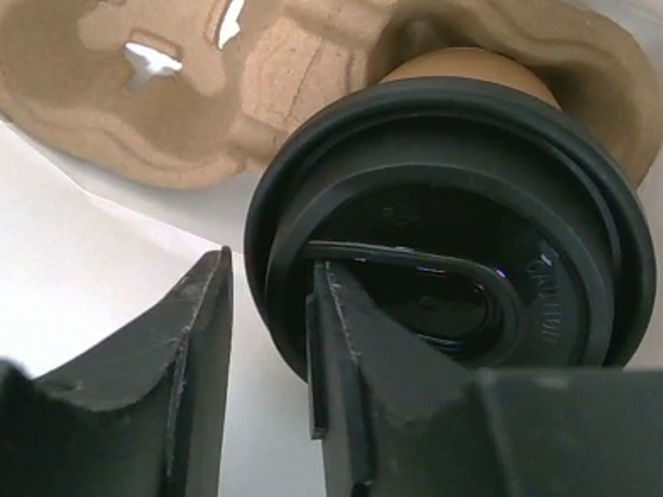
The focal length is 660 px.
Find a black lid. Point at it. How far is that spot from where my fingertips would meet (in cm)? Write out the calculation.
Where the fingertips would meet: pixel (270, 270), depth ≈ 14.9 cm
Black lid: pixel (450, 210), depth ≈ 13.5 cm
Forward = object depth - fingertip depth = 13.5 - 14.9 = -1.4 cm
Right of the fingertips ≈ 3.7 cm
Down from the fingertips ≈ -1.4 cm
Total distance = √(forward² + right² + down²) = √((-1.4)² + 3.7² + (-1.4)²) = 4.2 cm
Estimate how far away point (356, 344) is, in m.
0.09
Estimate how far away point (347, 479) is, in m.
0.09
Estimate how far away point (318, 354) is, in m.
0.12
